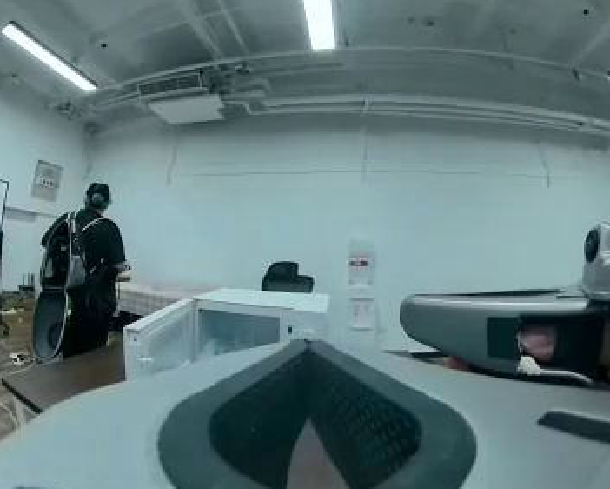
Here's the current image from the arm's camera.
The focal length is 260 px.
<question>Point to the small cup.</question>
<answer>Can't see any small cup</answer>
